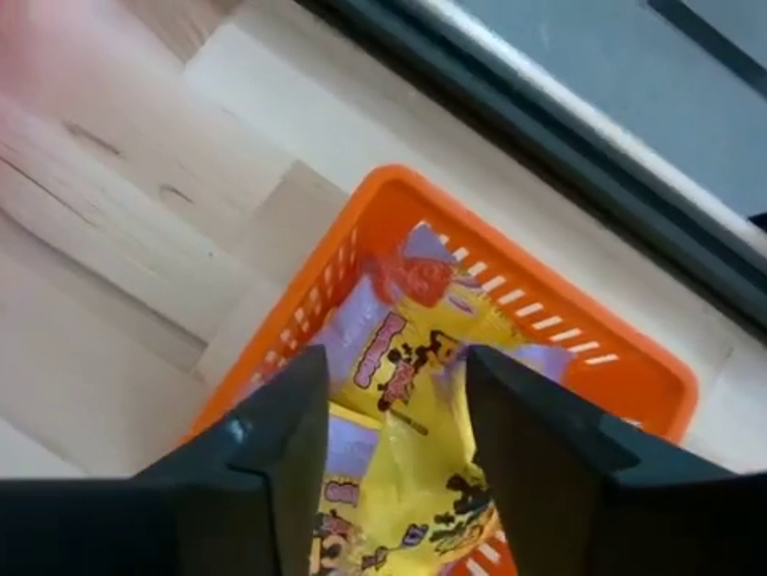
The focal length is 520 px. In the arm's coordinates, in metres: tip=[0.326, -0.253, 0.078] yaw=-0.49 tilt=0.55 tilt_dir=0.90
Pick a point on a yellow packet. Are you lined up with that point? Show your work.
Yellow packet: at (403, 399)
Spot straight below the gripper: (383, 374)
Gap right in the picture ~ 0.006 m
Gap up in the picture ~ -0.006 m
Picture right, in the arm's axes = (cos(yaw), sin(yaw)) = (cos(-0.49), sin(-0.49)) = (0.882, -0.471)
Picture up, in the arm's axes = (-sin(yaw), cos(yaw)) = (0.471, 0.882)
Move = gap right * picture right + gap up * picture up = 0.006 * (0.882, -0.471) + (-0.006) * (0.471, 0.882) = (0.002, -0.008) m
Target = tip + move = (0.326, -0.253) + (0.002, -0.008) = (0.328, -0.261) m
Distance to move = sqrt(0.002**2 + (-0.008)**2) = 0.008 m
Lined up (within 0.02 m)? 0.008 < 0.02, so yes
